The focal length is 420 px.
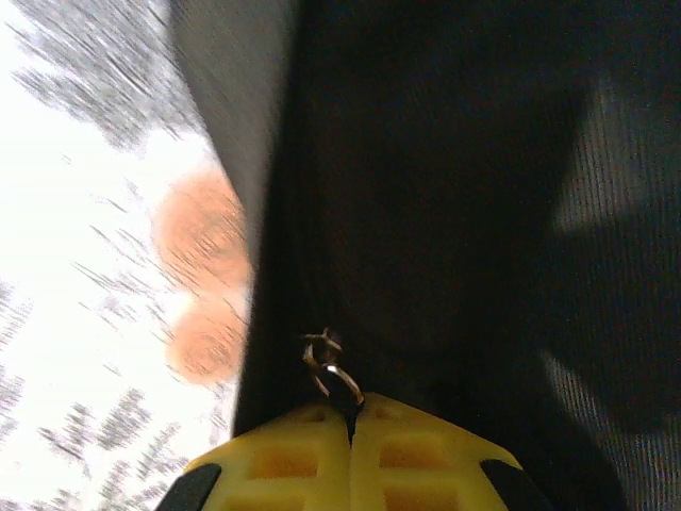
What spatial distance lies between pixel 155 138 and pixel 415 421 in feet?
0.342

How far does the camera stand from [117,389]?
0.456 ft

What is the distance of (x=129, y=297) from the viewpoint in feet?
0.432

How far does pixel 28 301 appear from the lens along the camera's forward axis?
0.122m

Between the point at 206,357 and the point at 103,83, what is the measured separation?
0.300ft

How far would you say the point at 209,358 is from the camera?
0.484ft

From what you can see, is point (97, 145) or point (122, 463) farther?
point (122, 463)

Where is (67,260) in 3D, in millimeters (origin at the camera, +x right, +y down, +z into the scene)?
(-82, 2, 122)

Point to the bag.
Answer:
[447, 213]

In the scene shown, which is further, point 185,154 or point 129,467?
point 129,467

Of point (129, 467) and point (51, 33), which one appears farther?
point (129, 467)

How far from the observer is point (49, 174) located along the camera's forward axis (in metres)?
0.114

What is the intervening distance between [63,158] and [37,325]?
5.2cm

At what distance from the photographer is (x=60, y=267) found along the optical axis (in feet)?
0.401

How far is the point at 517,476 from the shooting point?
58 mm

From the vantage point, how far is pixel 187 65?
0.385 feet

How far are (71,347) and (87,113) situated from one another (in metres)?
0.072

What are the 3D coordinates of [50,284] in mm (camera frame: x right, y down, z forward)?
(-88, 9, 123)
